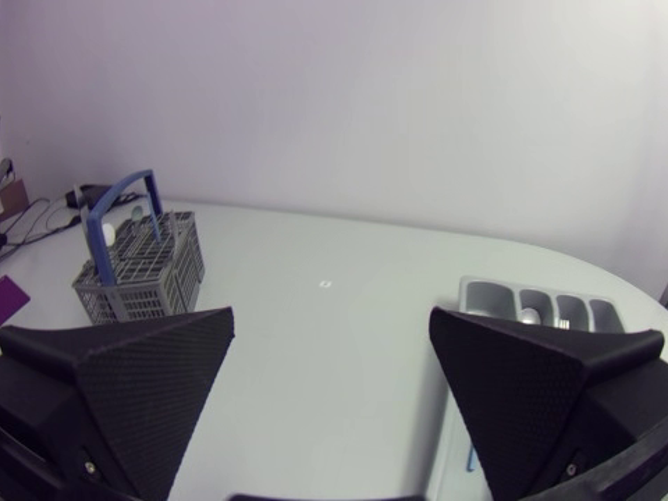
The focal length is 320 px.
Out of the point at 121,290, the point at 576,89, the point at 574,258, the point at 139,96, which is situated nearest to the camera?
the point at 121,290

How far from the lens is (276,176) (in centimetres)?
77.9

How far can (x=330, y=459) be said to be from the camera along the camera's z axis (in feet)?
0.89

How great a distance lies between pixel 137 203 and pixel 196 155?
0.30 m

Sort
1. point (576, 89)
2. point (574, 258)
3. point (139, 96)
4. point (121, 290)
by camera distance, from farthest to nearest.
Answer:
point (139, 96) > point (574, 258) > point (576, 89) > point (121, 290)

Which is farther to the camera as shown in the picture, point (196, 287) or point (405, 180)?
point (405, 180)

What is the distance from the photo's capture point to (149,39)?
0.67 meters

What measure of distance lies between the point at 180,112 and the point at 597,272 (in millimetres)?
1146

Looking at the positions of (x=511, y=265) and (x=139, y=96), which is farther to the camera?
(x=139, y=96)

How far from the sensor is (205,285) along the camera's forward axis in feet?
1.74

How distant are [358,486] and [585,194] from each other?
743 millimetres

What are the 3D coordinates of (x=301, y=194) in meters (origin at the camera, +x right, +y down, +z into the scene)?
(-0.082, -0.141, 0.784)

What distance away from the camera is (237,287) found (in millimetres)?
530

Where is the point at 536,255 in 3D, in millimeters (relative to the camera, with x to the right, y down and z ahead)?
(449, 16, 600)

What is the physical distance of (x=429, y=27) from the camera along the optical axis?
0.51m

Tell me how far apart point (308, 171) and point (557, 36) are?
675 millimetres

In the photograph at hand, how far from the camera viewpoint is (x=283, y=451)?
277mm

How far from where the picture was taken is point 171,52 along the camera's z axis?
0.67 meters

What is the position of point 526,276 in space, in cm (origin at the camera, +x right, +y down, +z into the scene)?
(37.7, 5.5, 53.9)

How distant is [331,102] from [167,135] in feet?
1.71

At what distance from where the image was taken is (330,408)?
12.90 inches

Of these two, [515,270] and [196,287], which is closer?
[196,287]

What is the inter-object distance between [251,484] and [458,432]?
0.727ft
